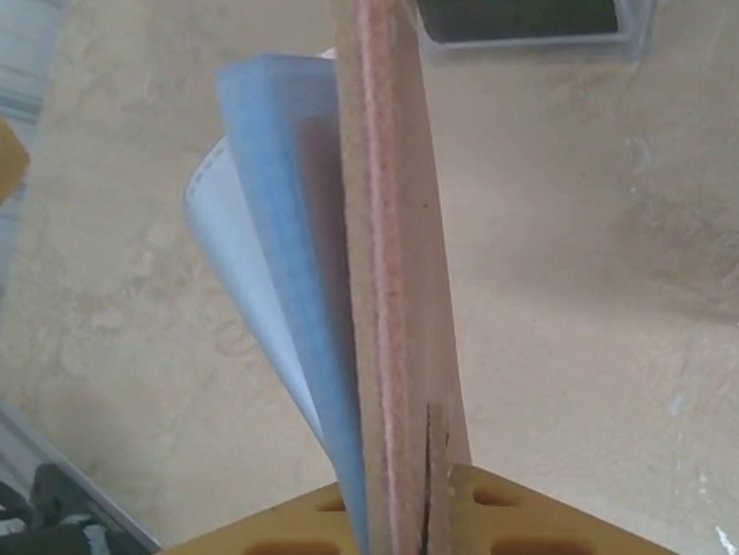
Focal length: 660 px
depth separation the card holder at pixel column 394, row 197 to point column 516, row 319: 207 millimeters
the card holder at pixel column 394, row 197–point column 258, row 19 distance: 381 millimeters
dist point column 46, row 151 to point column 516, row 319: 490 millimeters
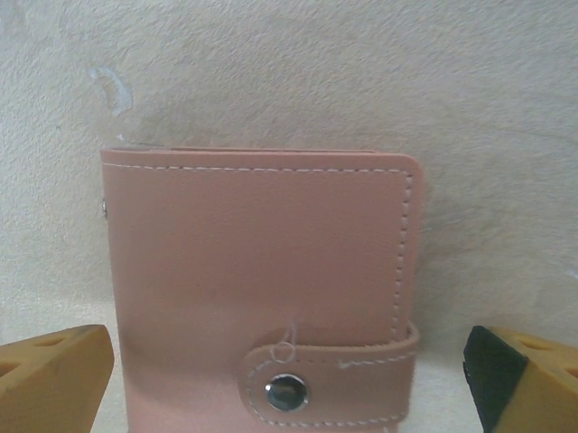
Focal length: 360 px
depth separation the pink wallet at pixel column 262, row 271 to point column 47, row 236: 39 millimeters
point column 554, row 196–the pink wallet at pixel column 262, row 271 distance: 72 millimeters
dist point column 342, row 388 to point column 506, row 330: 43 millimeters
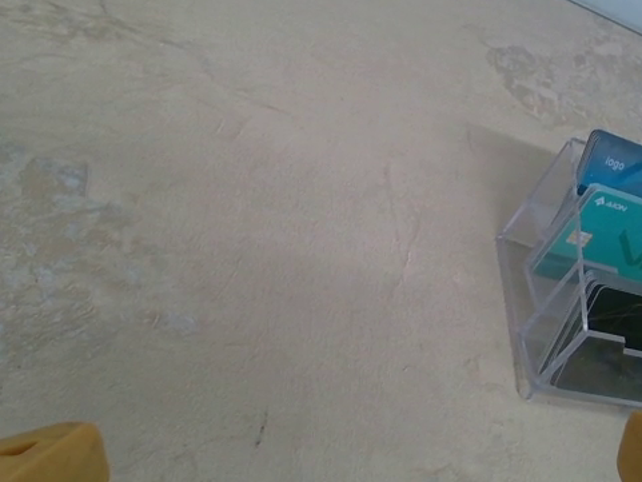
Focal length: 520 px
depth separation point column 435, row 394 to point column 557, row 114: 153 millimeters
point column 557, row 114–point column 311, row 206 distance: 234 millimeters
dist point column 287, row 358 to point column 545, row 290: 138 millimeters
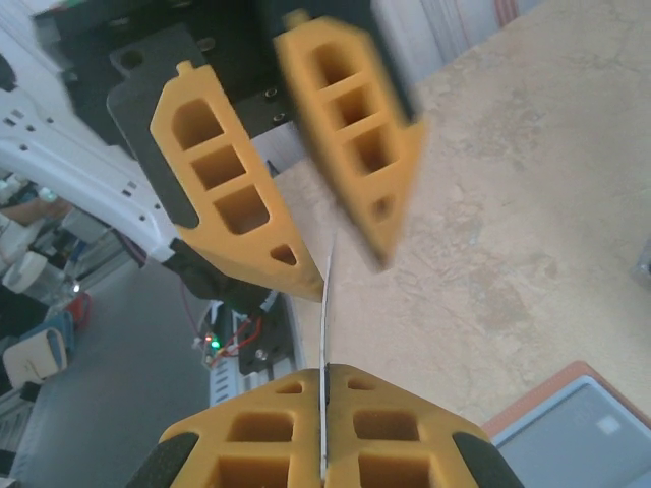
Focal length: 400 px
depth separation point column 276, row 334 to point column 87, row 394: 144 millimeters
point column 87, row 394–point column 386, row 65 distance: 682 millimeters
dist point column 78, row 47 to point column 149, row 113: 26 millimeters
